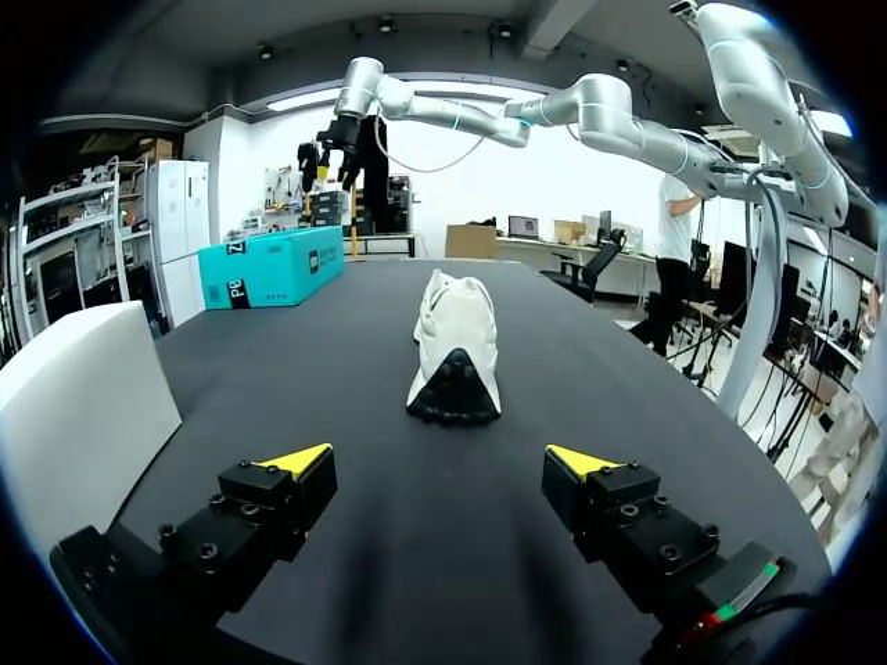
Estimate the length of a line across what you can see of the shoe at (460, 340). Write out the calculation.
Real size ≈ 13.2 cm
Endpoints: (451, 421), (468, 277)
Size in pixels = √((468 - 451)² + (421 - 277)²) = 145 px
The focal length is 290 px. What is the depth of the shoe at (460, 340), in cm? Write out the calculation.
Distance = focal length × real size / size in pixels = 290 × 13.2 / 145 = 26.4 cm
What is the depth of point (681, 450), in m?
0.21
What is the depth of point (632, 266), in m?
3.47
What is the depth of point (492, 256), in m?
2.59
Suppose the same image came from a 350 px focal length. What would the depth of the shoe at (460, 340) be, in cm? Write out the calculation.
Distance = focal length × real size / size in pixels = 350 × 13.2 / 145 = 31.9 cm
